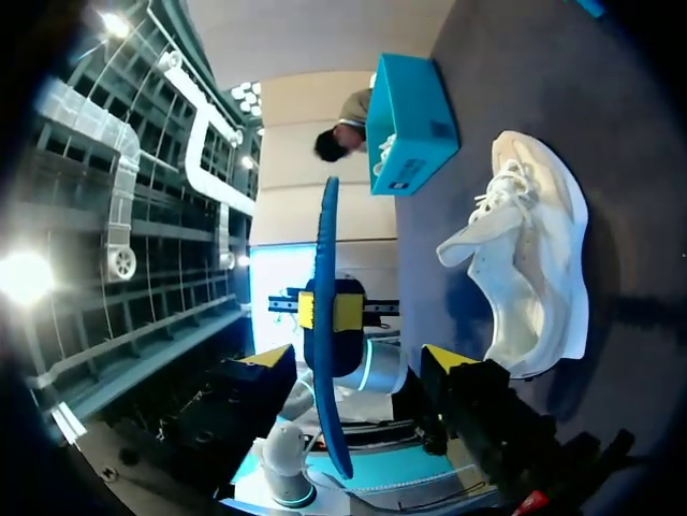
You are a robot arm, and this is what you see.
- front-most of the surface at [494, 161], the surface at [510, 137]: the surface at [510, 137]
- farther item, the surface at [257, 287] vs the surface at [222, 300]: the surface at [222, 300]
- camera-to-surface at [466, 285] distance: 43.4 cm
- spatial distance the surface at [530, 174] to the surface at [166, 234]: 617.3 cm
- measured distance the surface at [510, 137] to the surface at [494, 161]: 4.2 cm
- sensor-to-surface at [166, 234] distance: 397.7 cm
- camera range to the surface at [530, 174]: 17.2 cm
